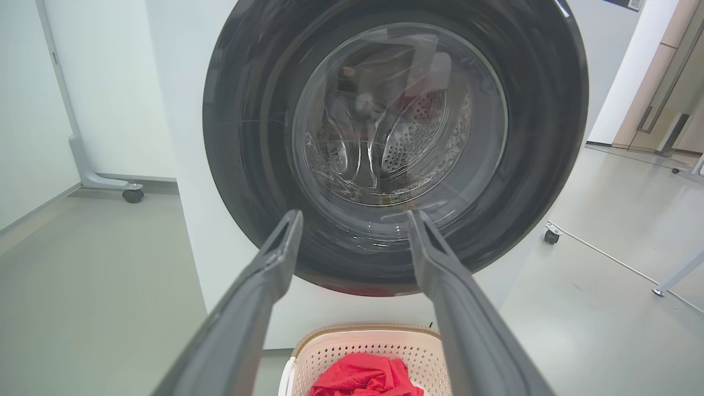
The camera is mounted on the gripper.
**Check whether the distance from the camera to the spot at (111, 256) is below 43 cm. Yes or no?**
no

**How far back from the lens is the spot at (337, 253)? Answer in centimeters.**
43.0 cm

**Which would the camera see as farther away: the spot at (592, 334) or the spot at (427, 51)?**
the spot at (592, 334)

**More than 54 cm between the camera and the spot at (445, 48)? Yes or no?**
no

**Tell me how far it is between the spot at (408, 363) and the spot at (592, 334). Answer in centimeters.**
61.1 cm

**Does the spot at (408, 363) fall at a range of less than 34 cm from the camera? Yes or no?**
no

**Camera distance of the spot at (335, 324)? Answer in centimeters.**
56.2 cm

